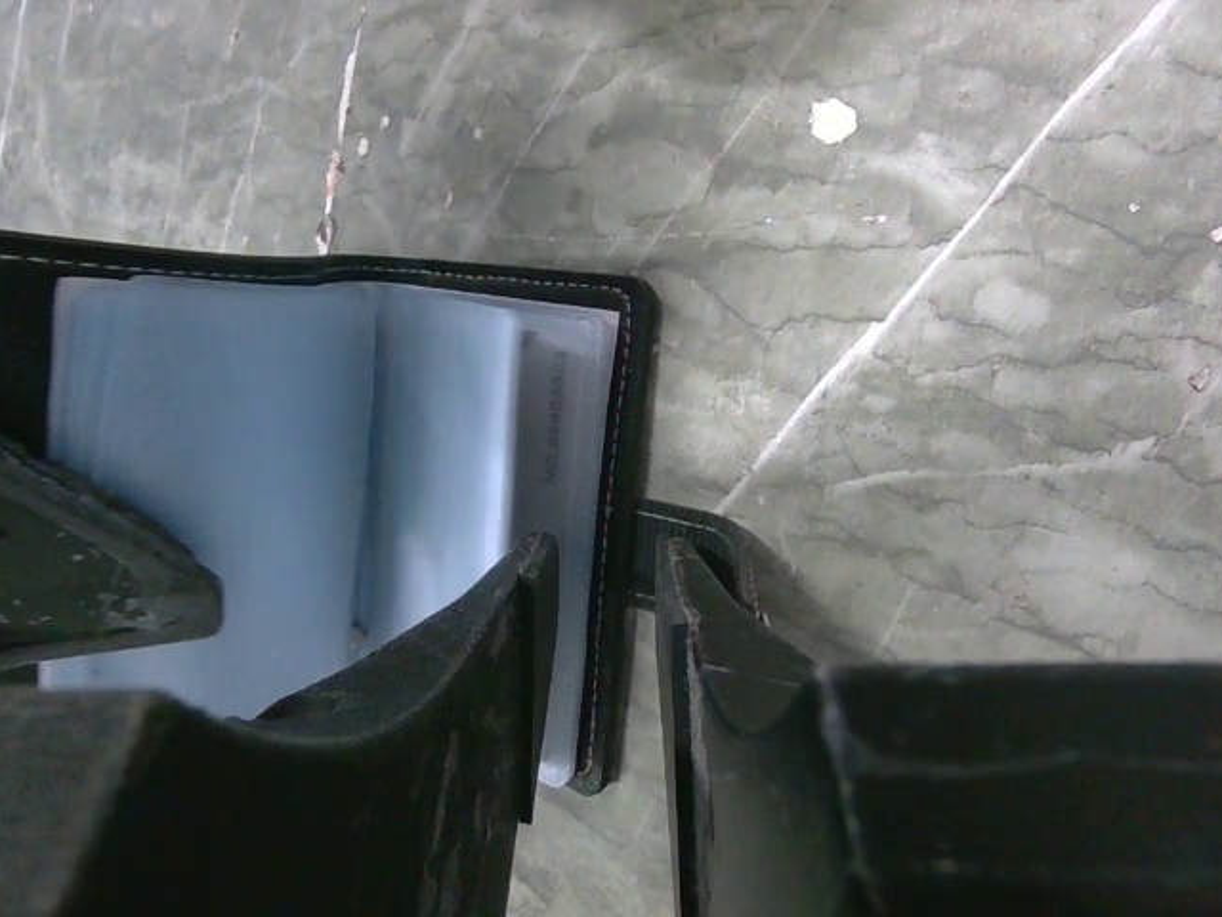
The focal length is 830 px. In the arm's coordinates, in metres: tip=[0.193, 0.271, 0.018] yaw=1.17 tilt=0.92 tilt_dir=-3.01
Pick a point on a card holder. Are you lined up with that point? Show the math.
Card holder: pixel (12, 268)
Where the gripper would land if lowered vertically: (630, 550)
Gap right in the picture ≈ -0.062 m
Gap up in the picture ≈ 0.050 m
Picture right, in the arm's axes = (cos(yaw), sin(yaw)) = (cos(1.17), sin(1.17)) = (0.390, 0.921)
Picture up, in the arm's axes = (-sin(yaw), cos(yaw)) = (-0.921, 0.390)
Move = gap right * picture right + gap up * picture up = -0.062 * (0.390, 0.921) + 0.050 * (-0.921, 0.390) = (-0.070, -0.038) m
Goal = tip + move = (0.193, 0.271) + (-0.070, -0.038) = (0.123, 0.233) m
Distance to move = sqrt((-0.070)^2 + (-0.038)^2) = 0.080 m
Lined up (within 0.02 m)? 0.080 >= 0.02, so no
